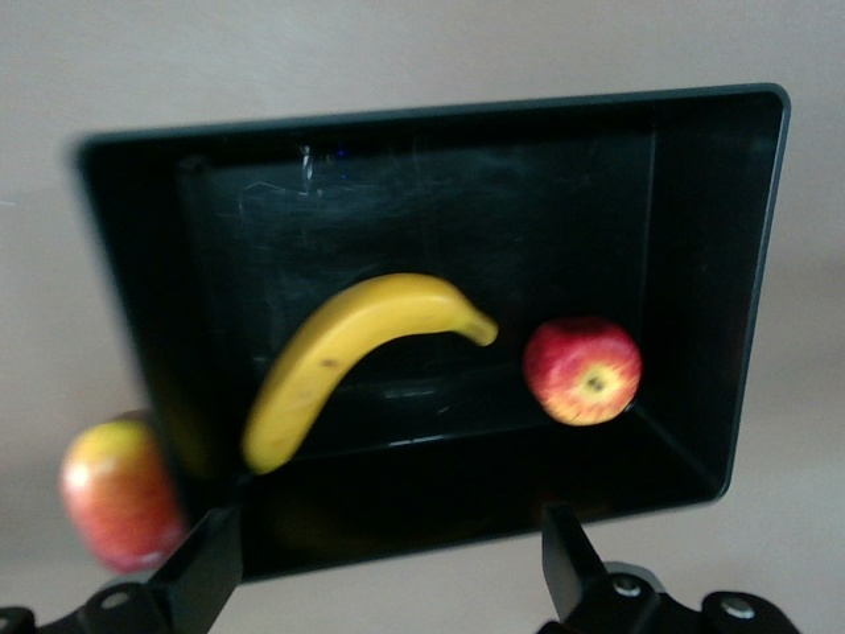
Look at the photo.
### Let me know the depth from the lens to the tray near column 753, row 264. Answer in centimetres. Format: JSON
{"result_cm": 27.5}

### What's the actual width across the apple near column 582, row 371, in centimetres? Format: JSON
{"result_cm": 7.4}

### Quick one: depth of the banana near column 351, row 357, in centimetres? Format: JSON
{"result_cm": 31.3}

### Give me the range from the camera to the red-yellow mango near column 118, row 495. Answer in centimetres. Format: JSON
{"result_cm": 31.1}

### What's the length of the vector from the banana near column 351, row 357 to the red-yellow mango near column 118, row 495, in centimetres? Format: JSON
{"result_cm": 16.7}

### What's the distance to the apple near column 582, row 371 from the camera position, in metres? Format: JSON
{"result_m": 0.312}

